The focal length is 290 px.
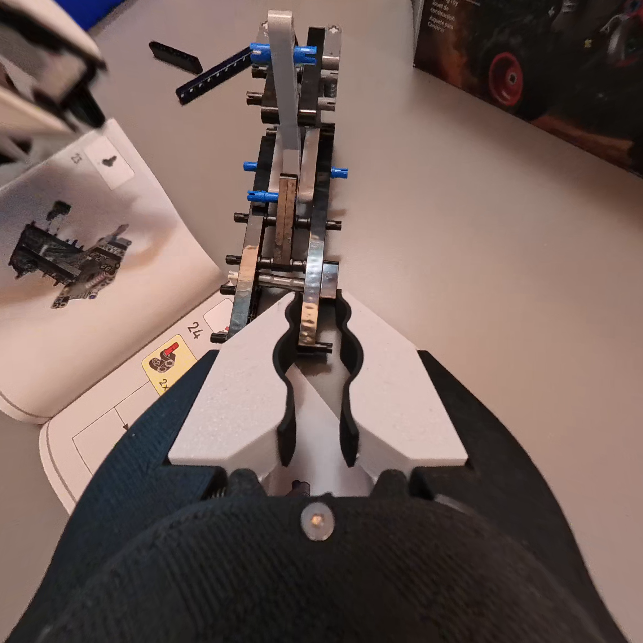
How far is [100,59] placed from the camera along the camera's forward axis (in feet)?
0.337

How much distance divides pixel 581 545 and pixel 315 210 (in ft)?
0.603

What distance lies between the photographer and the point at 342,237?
17.3 centimetres

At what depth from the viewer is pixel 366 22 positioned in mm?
227

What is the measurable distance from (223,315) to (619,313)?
0.203 meters

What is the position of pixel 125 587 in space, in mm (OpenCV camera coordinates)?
(-29, 39, 42)

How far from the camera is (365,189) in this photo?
0.182m

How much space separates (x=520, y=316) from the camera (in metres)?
0.149

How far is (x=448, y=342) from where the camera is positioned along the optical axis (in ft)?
0.488

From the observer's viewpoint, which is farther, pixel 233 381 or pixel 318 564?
pixel 233 381

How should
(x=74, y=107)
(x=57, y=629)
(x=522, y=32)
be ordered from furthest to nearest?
(x=522, y=32) > (x=74, y=107) > (x=57, y=629)

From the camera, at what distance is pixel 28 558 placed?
13.9cm

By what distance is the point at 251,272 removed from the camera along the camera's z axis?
0.139 metres

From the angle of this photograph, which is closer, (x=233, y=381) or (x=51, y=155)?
(x=233, y=381)

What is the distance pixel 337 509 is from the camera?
0.169ft

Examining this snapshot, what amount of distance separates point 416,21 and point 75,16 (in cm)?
29.8

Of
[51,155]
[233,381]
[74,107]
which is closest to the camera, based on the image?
[233,381]

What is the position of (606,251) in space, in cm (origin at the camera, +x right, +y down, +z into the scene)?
(14.9, -3.7, 15.4)

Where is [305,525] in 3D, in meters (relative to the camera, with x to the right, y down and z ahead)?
(-0.003, 0.035, 0.051)

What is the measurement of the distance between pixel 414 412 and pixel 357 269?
0.106 m

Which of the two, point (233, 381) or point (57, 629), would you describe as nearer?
point (57, 629)

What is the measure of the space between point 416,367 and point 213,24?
0.339 metres

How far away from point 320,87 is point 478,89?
122 mm
